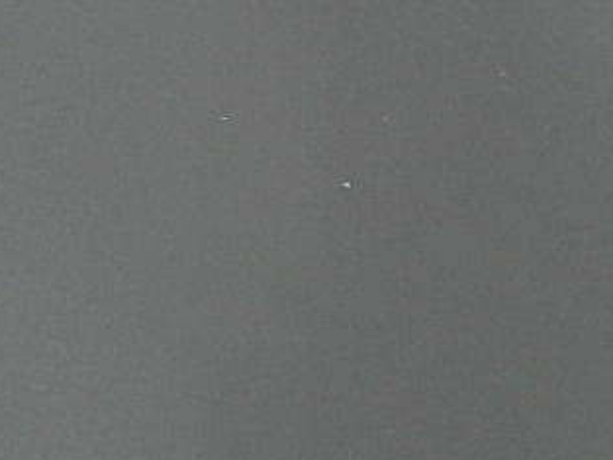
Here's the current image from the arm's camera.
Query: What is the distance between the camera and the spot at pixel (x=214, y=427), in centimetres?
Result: 44.0 centimetres
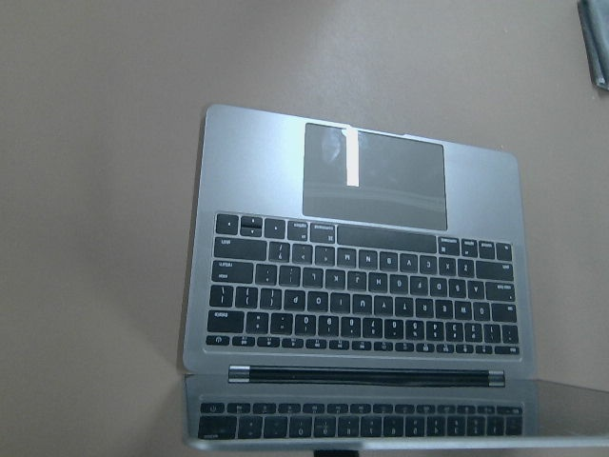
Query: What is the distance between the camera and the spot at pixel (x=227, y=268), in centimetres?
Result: 34.4 centimetres
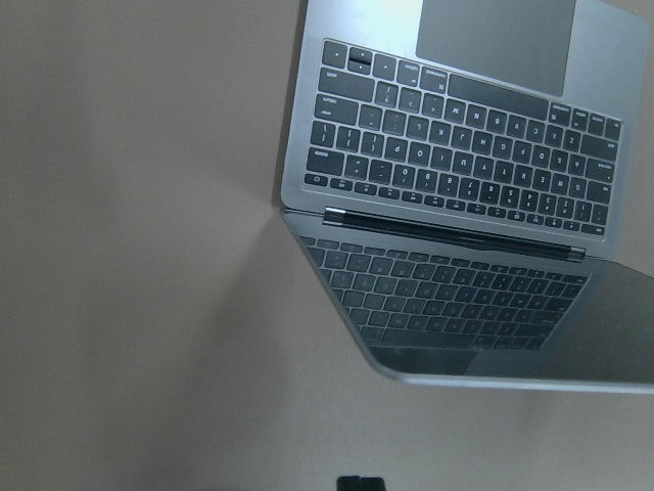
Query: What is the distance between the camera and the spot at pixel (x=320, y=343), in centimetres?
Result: 35.8 centimetres
